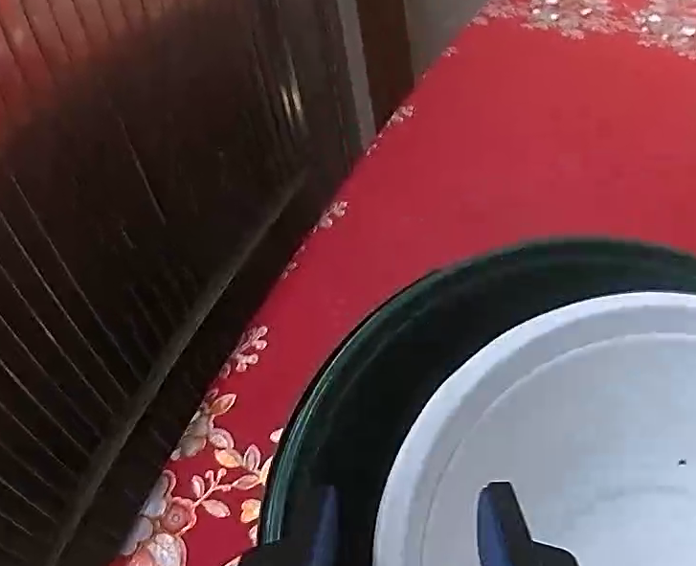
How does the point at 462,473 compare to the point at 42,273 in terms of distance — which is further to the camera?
the point at 42,273

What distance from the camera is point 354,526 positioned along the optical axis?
4.73 inches

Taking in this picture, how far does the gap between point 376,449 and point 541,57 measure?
39.1 cm

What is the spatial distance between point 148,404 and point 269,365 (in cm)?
31.8

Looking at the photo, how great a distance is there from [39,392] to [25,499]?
87 millimetres

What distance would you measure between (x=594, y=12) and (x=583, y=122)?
224mm

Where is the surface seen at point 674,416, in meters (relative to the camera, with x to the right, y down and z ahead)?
(0.094, 0.036, 0.149)

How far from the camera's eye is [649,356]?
147 mm

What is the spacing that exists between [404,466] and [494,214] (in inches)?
7.89

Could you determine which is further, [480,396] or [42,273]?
[42,273]

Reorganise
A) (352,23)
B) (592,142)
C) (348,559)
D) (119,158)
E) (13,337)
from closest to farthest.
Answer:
(348,559) < (592,142) < (13,337) < (119,158) < (352,23)

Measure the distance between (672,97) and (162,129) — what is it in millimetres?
410

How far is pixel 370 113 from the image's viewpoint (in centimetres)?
79.4

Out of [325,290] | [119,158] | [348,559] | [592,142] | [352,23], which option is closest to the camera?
[348,559]

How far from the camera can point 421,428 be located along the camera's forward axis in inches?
5.10

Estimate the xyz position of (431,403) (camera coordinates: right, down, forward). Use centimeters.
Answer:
(1.9, 2.8, 13.4)

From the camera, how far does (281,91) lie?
25.35 inches

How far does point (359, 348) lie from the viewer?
0.140m

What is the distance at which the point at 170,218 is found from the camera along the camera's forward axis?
527 millimetres

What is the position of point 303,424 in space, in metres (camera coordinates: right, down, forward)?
(-0.010, 0.031, 0.128)

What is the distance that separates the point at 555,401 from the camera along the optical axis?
0.146 meters

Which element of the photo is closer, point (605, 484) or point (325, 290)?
point (605, 484)

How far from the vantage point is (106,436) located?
0.482 metres
